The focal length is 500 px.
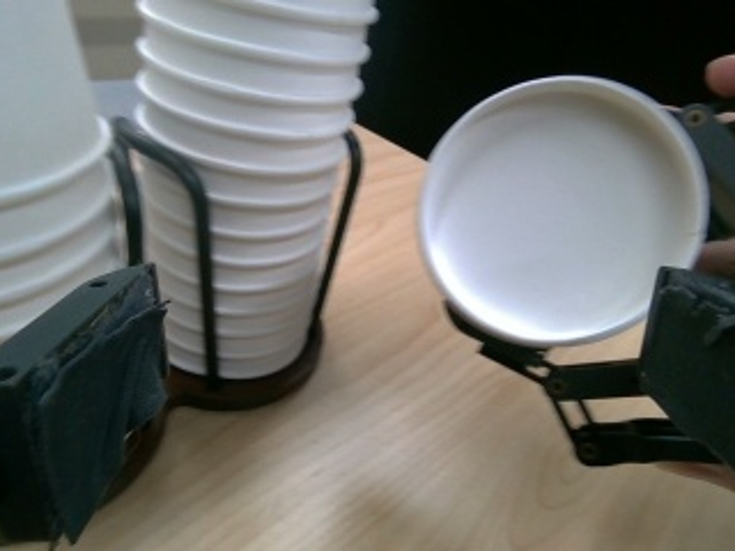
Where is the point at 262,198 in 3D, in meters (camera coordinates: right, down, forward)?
(-0.041, -0.030, 0.192)

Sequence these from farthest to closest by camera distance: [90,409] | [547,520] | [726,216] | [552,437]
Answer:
[552,437]
[547,520]
[726,216]
[90,409]

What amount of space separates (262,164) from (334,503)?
149mm

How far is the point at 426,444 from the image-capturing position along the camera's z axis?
256 millimetres

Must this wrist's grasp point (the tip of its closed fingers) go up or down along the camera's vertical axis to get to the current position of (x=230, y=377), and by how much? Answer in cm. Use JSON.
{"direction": "down", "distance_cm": 4.3}

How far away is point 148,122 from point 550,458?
9.85 inches

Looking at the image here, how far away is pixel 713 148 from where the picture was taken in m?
0.161

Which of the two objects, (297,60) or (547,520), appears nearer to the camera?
(297,60)

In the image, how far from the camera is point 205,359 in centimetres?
23.2

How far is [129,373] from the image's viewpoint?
7.7 cm

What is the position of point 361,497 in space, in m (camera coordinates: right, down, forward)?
(-0.003, 0.100, 0.225)

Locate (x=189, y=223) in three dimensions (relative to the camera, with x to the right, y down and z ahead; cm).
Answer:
(-7.1, -2.1, 19.5)

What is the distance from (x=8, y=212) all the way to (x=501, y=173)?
14.6cm

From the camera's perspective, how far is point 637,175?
16.4 centimetres

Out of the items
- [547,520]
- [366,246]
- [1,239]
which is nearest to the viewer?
[1,239]

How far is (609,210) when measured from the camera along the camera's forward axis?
0.551 feet

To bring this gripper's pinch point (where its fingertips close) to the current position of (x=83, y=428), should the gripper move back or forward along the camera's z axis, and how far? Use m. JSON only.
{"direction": "back", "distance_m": 0.047}

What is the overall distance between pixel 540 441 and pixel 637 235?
0.486 ft

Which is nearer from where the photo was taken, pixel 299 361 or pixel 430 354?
pixel 299 361

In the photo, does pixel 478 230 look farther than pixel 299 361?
No

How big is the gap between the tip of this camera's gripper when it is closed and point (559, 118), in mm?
94

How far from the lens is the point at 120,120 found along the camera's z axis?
0.197 metres

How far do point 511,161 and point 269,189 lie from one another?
8.9 cm

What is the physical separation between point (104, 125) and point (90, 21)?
1.568m

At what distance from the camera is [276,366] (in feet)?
0.840

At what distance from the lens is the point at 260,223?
19.9cm

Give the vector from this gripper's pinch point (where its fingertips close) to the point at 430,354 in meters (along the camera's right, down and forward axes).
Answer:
(0.033, 0.041, 0.197)
